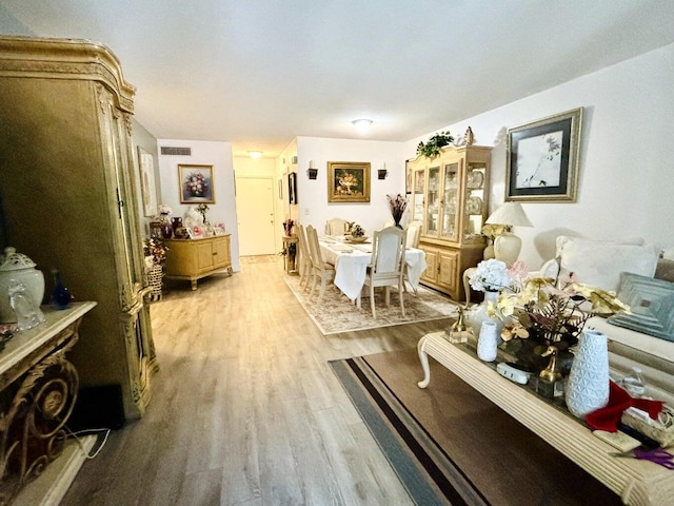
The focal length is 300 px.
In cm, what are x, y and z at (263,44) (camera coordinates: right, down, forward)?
(-52, -147, 213)

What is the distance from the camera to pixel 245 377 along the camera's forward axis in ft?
7.30

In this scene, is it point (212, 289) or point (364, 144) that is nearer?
point (212, 289)

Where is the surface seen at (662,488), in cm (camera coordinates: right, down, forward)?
(97, 70, 89)

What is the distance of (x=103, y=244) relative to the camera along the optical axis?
5.20 feet

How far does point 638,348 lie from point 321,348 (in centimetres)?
214

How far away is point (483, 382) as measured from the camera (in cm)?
151

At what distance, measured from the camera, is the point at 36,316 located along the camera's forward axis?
1.30 meters

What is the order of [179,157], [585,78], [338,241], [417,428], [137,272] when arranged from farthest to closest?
1. [179,157]
2. [338,241]
3. [585,78]
4. [137,272]
5. [417,428]

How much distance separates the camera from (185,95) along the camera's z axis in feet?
10.2

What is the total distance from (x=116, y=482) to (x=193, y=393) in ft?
2.18

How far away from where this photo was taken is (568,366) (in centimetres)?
136

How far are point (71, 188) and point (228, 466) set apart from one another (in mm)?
1589

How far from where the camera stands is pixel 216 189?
5508mm

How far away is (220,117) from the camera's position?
12.8ft

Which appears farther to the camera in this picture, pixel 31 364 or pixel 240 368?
pixel 240 368

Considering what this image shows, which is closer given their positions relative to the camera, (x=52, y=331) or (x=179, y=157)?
(x=52, y=331)

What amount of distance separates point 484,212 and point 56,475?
14.3 feet

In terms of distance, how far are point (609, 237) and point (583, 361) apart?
86.9 inches

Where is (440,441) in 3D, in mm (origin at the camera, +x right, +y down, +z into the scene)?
(554, 1004, 1610)

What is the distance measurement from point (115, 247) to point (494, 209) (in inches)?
155

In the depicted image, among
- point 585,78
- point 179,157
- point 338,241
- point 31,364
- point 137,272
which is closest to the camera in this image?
point 31,364

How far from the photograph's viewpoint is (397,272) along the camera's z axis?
3430 millimetres
